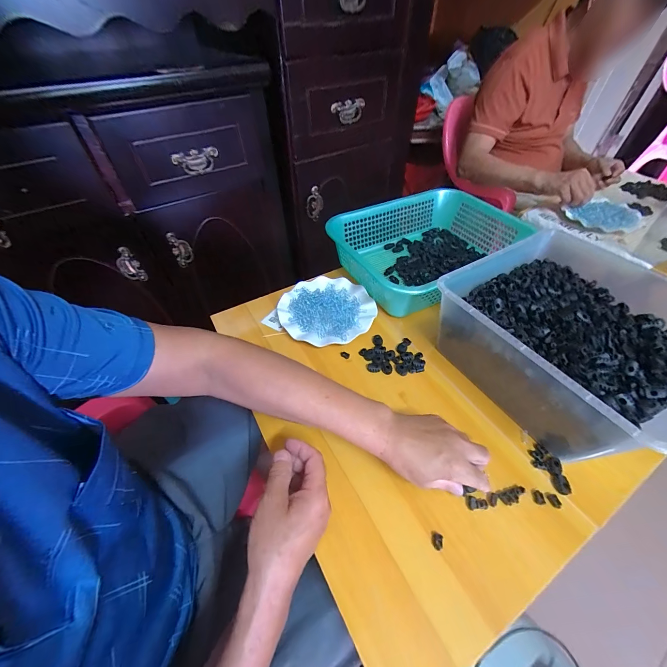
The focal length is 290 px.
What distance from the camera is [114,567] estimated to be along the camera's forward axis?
0.271 metres

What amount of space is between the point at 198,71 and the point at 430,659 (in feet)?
2.713

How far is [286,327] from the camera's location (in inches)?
21.00

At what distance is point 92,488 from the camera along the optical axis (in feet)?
0.771

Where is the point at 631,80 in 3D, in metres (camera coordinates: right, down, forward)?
(1.663, -1.410, 1.608)

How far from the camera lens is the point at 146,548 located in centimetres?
30.9

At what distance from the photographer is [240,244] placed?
73.2 cm

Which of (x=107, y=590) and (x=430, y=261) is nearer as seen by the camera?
(x=107, y=590)

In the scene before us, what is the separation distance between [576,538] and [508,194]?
903 mm

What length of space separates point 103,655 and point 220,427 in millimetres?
272

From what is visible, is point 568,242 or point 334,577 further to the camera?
point 568,242

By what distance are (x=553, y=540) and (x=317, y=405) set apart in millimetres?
312

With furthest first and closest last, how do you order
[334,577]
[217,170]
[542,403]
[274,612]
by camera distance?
1. [217,170]
2. [542,403]
3. [334,577]
4. [274,612]

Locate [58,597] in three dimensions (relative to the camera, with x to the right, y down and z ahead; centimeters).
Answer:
(-19.8, 19.0, 20.7)

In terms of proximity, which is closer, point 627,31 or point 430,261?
point 430,261

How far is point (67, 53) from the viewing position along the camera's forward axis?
0.637 m

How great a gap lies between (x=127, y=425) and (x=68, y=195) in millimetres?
421

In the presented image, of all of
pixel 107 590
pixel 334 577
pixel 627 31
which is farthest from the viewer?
pixel 627 31

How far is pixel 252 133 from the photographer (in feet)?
1.956

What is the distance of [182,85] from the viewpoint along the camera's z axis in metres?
0.478

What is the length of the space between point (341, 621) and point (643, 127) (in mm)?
2678

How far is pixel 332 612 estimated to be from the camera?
32.4 cm

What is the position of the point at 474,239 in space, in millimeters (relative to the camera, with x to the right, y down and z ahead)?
(352, -236, 722)
